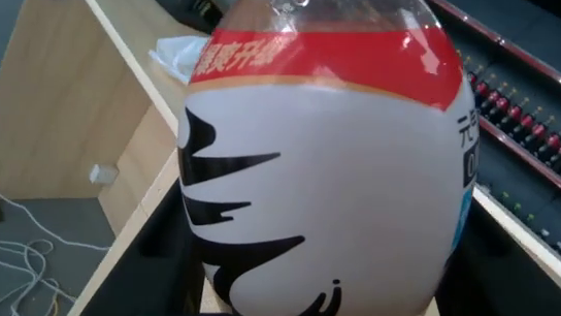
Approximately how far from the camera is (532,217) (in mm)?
1769

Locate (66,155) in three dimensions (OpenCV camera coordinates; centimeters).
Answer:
(-83.5, -0.9, 133.9)

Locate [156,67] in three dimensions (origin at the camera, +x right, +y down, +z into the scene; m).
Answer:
(-0.214, -0.156, 0.594)

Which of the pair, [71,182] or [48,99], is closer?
[48,99]

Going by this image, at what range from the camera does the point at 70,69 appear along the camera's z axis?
1.143m

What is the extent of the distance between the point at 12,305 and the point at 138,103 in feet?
2.626

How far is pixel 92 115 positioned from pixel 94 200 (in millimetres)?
487

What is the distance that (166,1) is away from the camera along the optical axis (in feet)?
3.481

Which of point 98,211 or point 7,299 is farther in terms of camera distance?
point 98,211

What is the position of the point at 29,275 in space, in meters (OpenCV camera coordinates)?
(-0.888, 0.415, 1.201)

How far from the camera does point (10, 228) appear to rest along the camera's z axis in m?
1.294

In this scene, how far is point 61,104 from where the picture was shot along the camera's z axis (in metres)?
1.204

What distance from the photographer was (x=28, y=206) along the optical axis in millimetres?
1399

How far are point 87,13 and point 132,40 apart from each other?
55.2 centimetres

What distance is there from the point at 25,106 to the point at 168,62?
0.844 m

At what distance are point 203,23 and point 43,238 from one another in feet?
3.378

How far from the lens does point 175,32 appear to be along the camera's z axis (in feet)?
2.902

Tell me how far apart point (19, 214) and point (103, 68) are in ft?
2.285

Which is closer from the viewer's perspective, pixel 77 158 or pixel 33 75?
pixel 33 75

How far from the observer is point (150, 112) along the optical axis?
139.6 cm

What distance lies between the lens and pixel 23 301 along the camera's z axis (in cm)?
112.8
